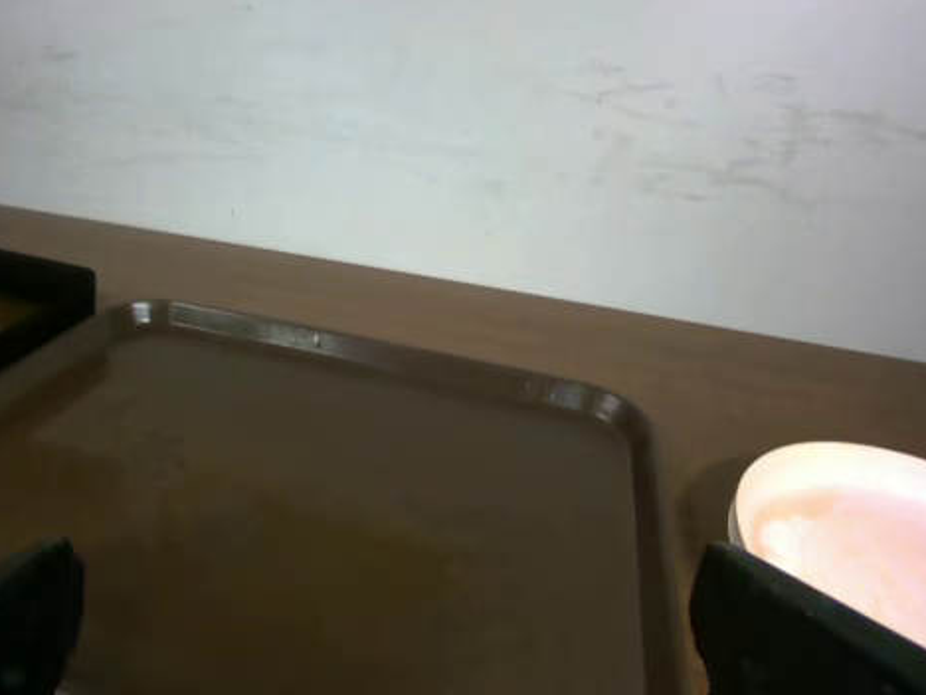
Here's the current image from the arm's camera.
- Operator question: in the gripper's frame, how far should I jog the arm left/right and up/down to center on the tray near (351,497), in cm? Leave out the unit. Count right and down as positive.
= -2.0, 15.8
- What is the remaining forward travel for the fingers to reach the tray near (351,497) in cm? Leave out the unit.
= 21.4
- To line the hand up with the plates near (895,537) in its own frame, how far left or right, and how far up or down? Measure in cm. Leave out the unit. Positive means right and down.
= 27.3, 16.9
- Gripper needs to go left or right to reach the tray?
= left
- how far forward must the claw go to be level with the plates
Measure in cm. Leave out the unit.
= 19.6
